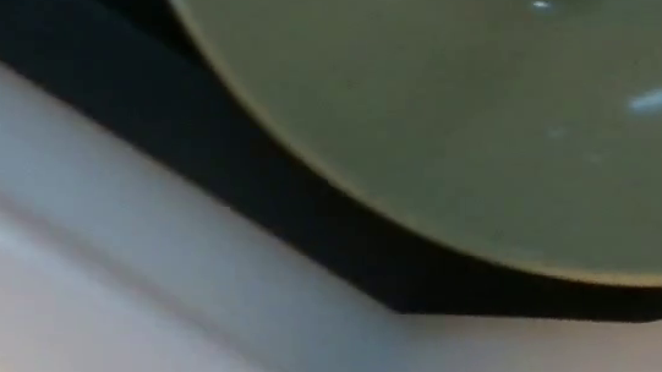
70 cm — is the point at (23, 171) closer than that to the camera? True or false?
=> true
What's the distance between the point at (601, 18) and the point at (23, 171)?
=> 15.7 cm
Measure how far the point at (583, 198) and the point at (268, 54) are from each other.
=> 7.3 cm
Find the difference in distance from the camera, the point at (319, 215) versus the point at (370, 180).
=> 5.3 cm
